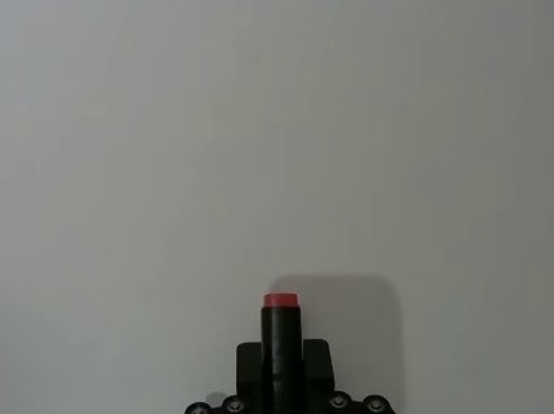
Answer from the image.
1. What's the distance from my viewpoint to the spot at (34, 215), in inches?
Approximately 9.3 inches
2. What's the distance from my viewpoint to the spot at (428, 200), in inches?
Approximately 10.3 inches
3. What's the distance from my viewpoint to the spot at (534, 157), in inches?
Approximately 10.8 inches
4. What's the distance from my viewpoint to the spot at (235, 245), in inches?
Approximately 9.7 inches
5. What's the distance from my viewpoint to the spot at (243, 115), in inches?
Approximately 10.2 inches
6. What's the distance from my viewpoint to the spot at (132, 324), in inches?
Approximately 9.1 inches
